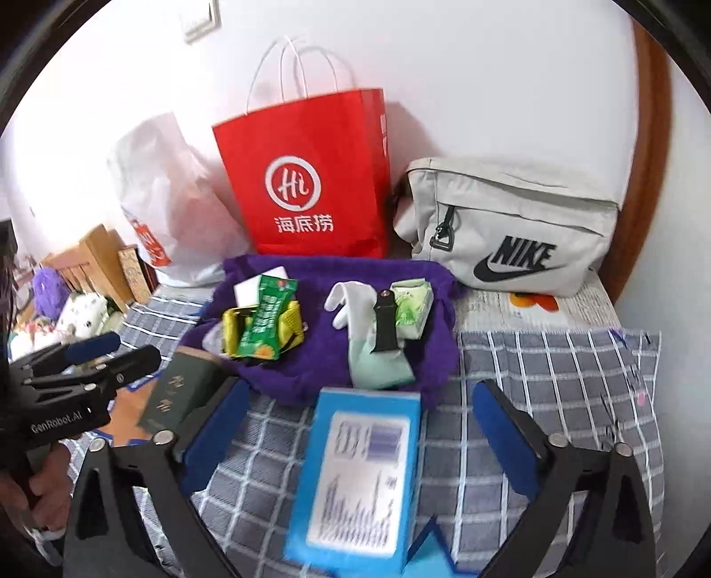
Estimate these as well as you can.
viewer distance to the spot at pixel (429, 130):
35.9 centimeters
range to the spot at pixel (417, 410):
20.9 centimeters
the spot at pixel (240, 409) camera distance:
10.2 centimeters
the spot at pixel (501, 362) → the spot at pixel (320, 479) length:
22.9 centimeters
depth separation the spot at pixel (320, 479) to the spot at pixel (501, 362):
10.7 centimeters
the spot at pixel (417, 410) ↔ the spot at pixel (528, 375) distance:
16.2 centimeters
